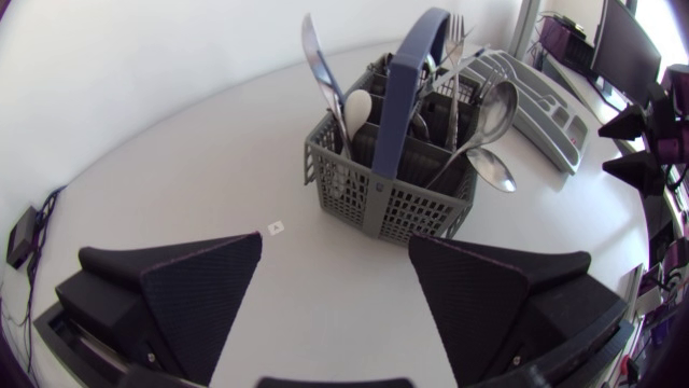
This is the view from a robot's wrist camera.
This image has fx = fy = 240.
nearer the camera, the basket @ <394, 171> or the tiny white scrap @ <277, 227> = the basket
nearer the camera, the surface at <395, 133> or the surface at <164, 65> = the surface at <395, 133>
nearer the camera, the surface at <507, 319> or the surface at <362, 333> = the surface at <507, 319>
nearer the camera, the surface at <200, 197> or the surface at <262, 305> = the surface at <262, 305>
